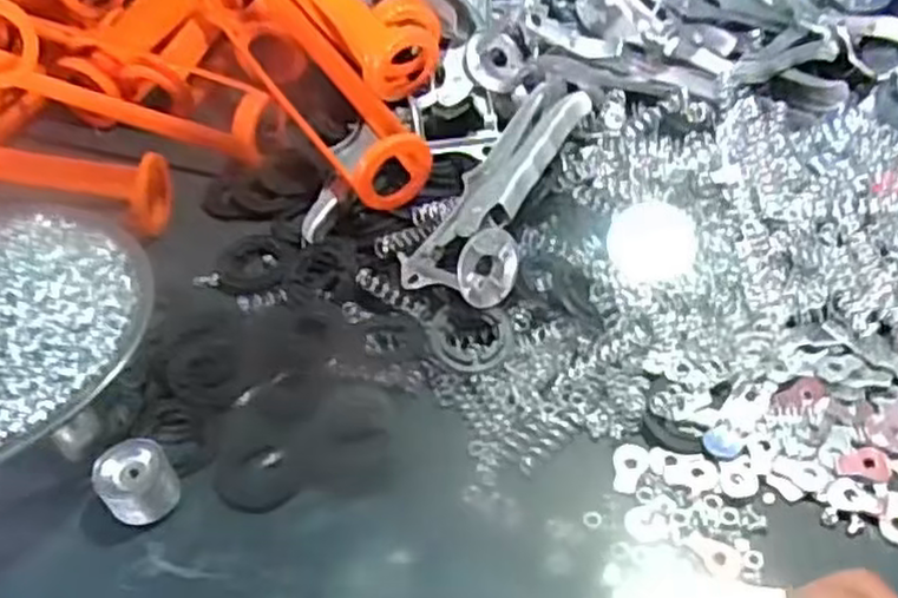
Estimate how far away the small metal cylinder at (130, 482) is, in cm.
42.7
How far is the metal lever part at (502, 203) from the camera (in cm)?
51.9
